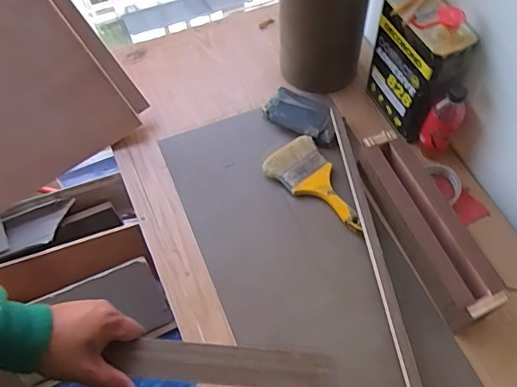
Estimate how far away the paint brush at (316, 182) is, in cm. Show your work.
Edge pixels: (263, 162), (362, 232)
Actual span parallel to the image plane ≈ 22.4 cm
Span in pixels = √((362 - 263)² + (232 - 162)²) = 121 px
Focal length ≈ 480 px
Distance from the camera = focal length · actual span / span in pixels = 480 · 22.4 / 121 = 88.9 cm
